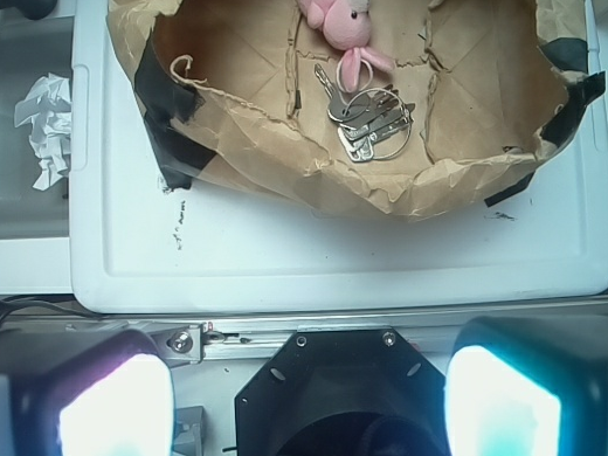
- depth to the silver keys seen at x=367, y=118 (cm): 29.1
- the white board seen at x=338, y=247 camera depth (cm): 28.8
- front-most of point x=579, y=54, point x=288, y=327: point x=579, y=54
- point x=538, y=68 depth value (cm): 27.0
